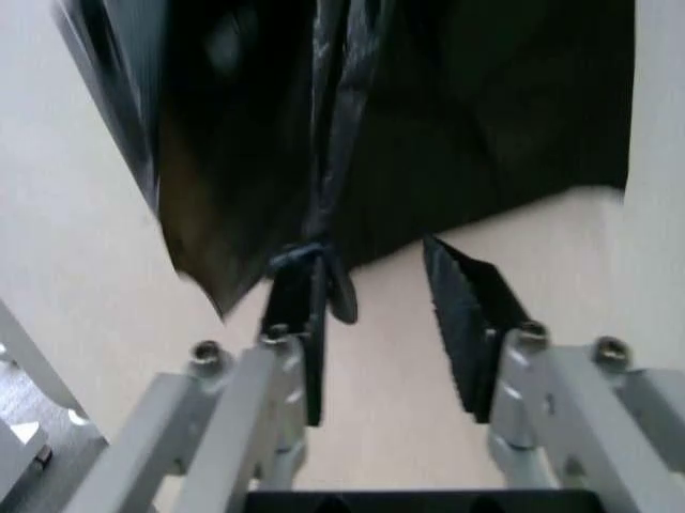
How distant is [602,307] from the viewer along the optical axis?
1.022ft

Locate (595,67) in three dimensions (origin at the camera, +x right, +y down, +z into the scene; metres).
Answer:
(0.165, -0.091, 0.221)

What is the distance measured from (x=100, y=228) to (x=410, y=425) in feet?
1.294

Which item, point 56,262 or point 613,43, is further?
point 56,262

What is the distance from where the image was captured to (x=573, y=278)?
0.305 meters

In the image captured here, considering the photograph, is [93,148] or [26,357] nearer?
[93,148]

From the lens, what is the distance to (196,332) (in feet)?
1.370

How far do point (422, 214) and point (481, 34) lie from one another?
0.329 feet

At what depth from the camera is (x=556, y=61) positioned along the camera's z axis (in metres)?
0.217

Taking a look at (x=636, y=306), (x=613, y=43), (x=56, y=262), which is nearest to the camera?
(x=613, y=43)

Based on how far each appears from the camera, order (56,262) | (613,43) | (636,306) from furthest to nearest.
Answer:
1. (56,262)
2. (636,306)
3. (613,43)

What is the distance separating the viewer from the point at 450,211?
268mm

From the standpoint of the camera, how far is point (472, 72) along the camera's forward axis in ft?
0.719

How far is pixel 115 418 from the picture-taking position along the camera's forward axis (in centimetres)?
53.0

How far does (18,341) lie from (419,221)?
0.898 m

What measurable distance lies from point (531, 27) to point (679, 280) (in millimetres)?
223

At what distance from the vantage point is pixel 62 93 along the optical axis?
12.20 inches

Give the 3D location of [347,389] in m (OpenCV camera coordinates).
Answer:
(0.008, 0.120, 0.415)

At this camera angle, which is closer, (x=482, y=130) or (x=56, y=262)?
(x=482, y=130)

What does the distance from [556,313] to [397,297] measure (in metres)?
0.148

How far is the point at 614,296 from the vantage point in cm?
30.5

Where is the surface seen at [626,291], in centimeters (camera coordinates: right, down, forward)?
(25.2, 2.3, 30.1)

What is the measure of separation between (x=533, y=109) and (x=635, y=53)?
72 millimetres
